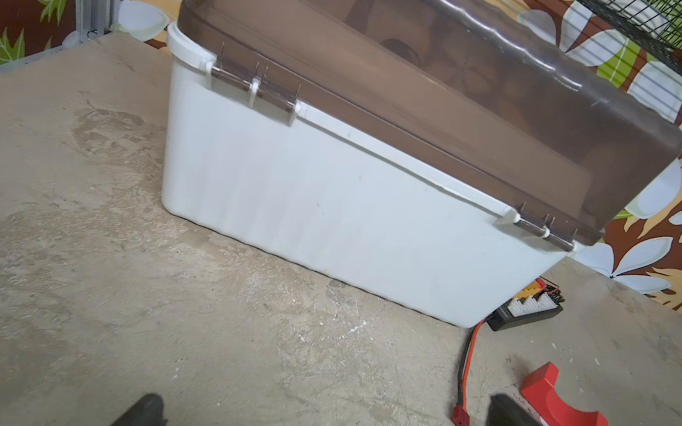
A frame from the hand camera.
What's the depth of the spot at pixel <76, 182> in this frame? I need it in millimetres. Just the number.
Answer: 254
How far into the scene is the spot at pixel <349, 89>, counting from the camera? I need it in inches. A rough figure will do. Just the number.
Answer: 8
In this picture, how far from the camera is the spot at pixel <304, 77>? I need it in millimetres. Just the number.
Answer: 201
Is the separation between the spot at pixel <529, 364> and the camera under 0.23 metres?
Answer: no
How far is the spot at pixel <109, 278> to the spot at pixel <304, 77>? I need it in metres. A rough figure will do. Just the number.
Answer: 0.17
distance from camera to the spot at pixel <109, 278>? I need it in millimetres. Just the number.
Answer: 215
